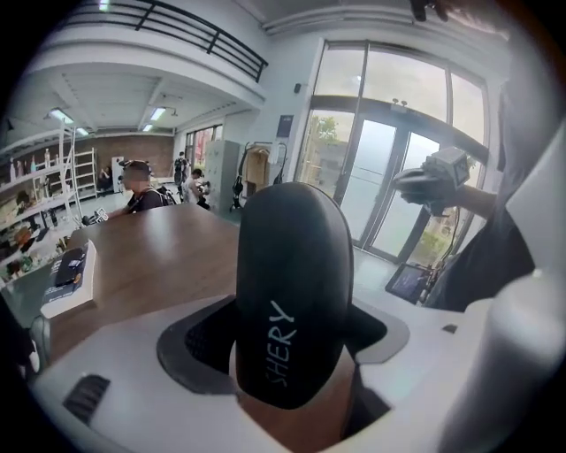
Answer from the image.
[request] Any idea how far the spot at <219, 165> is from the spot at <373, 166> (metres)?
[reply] 3.158 m.
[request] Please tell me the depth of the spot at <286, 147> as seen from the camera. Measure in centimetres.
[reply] 219.5 cm.
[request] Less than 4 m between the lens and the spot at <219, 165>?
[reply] Yes.
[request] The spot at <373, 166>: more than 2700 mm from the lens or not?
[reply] No.
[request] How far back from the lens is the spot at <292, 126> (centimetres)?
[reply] 216.7 cm.
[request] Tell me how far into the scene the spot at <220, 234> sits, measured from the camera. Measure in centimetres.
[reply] 55.5 cm.
